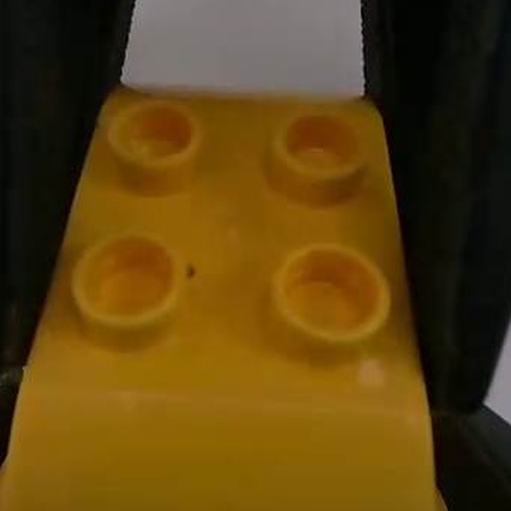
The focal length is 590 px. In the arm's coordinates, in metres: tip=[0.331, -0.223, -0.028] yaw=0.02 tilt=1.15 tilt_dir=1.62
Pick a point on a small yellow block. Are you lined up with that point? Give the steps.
Small yellow block: pixel (262, 436)
Spot straight below the gripper: (206, 395)
Error right in the picture ≈ 0.007 m
Error up in the picture ≈ -0.018 m
Picture right, in the arm's axes = (cos(yaw), sin(yaw)) = (cos(0.02), sin(0.02)) = (1.000, 0.020)
Picture up, in the arm's axes = (-sin(yaw), cos(yaw)) = (-0.020, 1.000)
Move = error right × picture right + error up × picture up = 0.007 × (1.000, 0.020) + (-0.018) × (-0.020, 1.000) = (0.007, -0.018) m
Target = tip + move = (0.331, -0.223) + (0.007, -0.018) = (0.338, -0.241) m
Length of the move = √(0.007² + (-0.018)²) = 0.019 m
Lined up (within 0.02 m)? 0.019 < 0.02, so yes
